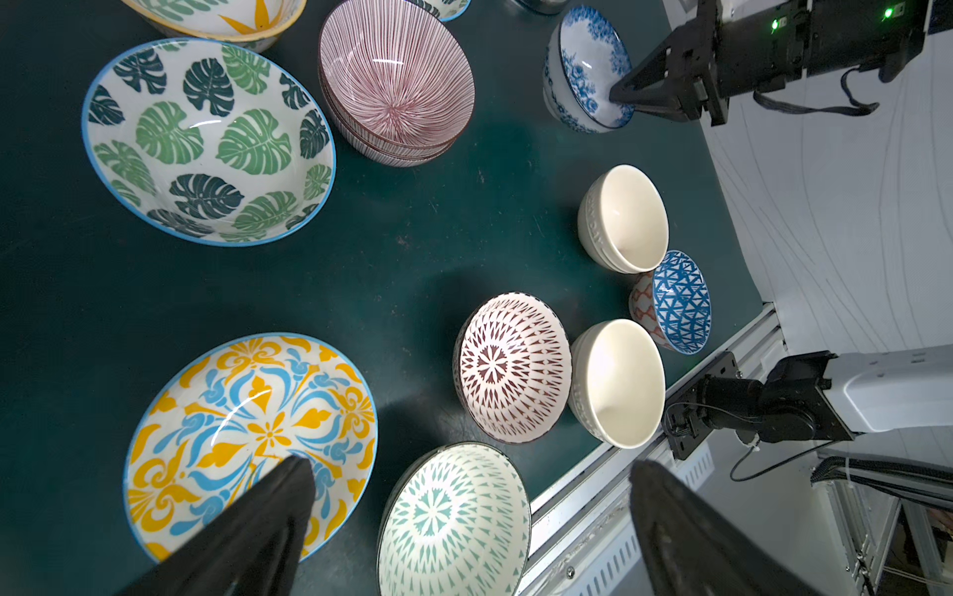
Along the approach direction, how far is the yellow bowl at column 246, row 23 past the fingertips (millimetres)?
248

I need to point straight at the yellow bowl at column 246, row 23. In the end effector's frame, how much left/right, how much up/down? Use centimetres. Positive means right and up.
(-17.1, 14.2)

